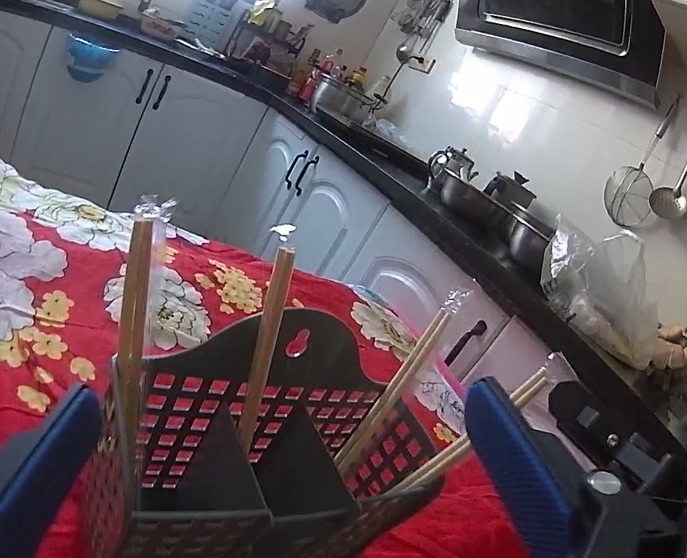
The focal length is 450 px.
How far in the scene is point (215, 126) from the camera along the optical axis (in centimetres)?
147.0

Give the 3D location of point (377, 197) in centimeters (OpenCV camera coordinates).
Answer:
(7.6, -17.6, 96.9)

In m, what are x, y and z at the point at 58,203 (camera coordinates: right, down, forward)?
(-0.317, -0.085, 0.425)

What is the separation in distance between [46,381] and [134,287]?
162 mm

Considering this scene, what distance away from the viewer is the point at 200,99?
1.392 m

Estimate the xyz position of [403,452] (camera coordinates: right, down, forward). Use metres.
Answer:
(0.039, 0.104, 0.256)

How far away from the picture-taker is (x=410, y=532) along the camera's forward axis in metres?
0.311

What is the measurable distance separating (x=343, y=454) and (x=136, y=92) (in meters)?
1.412

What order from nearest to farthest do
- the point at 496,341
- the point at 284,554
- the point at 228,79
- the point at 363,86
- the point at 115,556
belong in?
1. the point at 115,556
2. the point at 284,554
3. the point at 496,341
4. the point at 228,79
5. the point at 363,86

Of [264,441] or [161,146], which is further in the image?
[161,146]

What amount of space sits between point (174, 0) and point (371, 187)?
4.568 ft

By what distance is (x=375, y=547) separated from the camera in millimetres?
289

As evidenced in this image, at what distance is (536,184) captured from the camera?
1261 mm

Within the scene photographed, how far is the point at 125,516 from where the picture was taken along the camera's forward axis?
13.0 centimetres

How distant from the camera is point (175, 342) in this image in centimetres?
36.4

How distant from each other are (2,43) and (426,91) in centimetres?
161.1

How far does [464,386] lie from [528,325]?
14.3 cm

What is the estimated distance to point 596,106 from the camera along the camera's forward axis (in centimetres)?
112.0

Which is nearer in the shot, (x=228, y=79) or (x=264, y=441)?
(x=264, y=441)

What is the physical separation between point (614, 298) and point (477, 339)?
9.22 inches

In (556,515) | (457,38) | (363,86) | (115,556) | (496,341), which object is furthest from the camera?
(363,86)

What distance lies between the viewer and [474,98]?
1531 mm
